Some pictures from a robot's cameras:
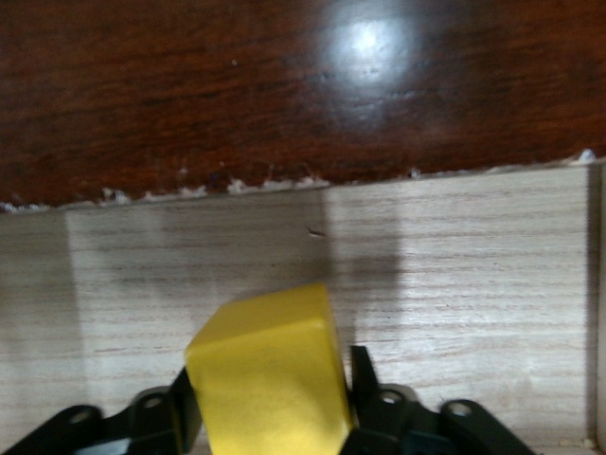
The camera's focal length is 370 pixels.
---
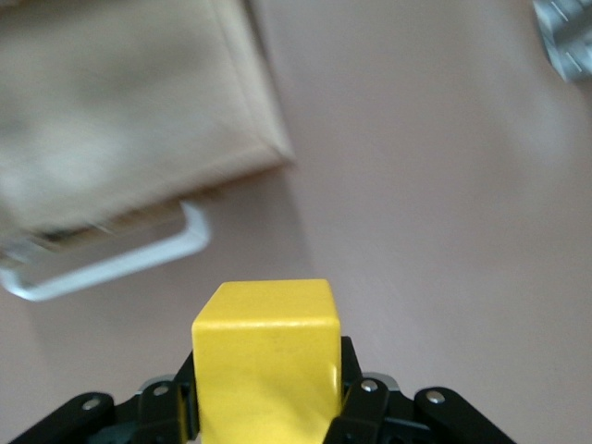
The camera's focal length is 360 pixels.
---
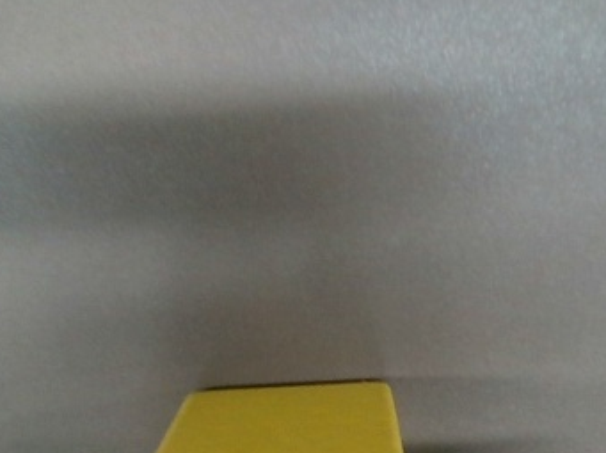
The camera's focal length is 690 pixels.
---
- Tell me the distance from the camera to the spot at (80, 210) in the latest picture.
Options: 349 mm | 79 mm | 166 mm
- 166 mm
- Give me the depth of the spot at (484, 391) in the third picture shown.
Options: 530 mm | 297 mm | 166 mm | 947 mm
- 166 mm
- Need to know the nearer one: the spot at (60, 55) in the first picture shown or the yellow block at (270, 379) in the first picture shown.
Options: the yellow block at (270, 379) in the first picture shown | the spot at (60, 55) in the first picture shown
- the spot at (60, 55) in the first picture shown
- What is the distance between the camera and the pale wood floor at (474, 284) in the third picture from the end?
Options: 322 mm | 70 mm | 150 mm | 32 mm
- 150 mm
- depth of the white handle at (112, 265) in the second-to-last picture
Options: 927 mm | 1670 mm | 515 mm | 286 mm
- 286 mm
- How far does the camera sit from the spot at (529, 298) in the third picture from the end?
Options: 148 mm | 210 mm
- 148 mm
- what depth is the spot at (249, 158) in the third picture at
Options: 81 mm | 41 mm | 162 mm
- 162 mm
